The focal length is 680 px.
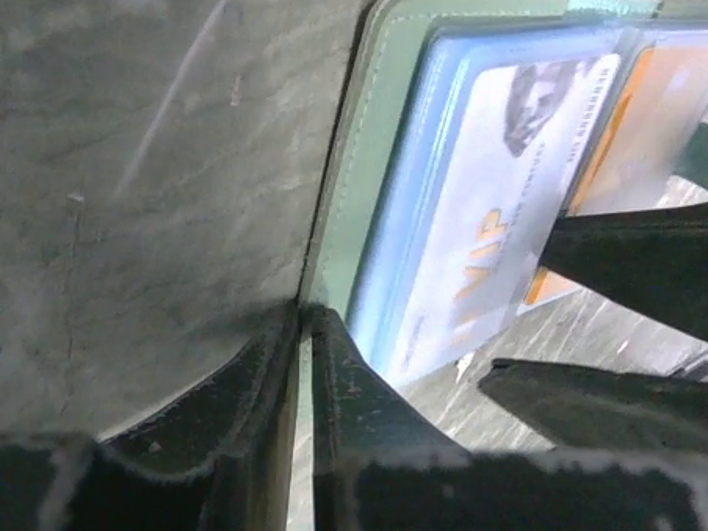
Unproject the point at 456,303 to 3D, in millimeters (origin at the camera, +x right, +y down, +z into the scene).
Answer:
(27, 10, 178)

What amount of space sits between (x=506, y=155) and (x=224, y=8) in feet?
0.26

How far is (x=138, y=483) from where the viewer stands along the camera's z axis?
4.1cm

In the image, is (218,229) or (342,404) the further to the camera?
(218,229)

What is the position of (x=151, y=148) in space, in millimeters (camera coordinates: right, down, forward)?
(-31, -18, 102)

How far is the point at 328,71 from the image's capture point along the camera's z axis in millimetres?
118

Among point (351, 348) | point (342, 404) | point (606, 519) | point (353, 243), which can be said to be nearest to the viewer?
point (606, 519)

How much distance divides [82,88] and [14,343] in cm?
4.4

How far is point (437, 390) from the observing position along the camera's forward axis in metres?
0.24

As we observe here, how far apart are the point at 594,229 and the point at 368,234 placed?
6.9 centimetres

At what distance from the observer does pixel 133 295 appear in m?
0.12

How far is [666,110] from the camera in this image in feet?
0.67

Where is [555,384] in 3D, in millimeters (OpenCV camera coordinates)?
(45, 27, 155)

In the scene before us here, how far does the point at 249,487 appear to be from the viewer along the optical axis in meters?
0.07

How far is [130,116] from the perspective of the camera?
0.10m

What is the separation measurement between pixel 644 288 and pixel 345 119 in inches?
4.30

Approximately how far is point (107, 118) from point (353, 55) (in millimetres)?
46

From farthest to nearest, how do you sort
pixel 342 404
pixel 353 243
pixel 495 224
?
pixel 495 224 → pixel 353 243 → pixel 342 404

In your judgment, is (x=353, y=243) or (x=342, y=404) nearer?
(x=342, y=404)

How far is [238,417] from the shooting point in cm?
8.6

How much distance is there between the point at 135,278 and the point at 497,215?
9.0 cm

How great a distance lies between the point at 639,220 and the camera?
0.18 meters

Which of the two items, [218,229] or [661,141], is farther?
[661,141]
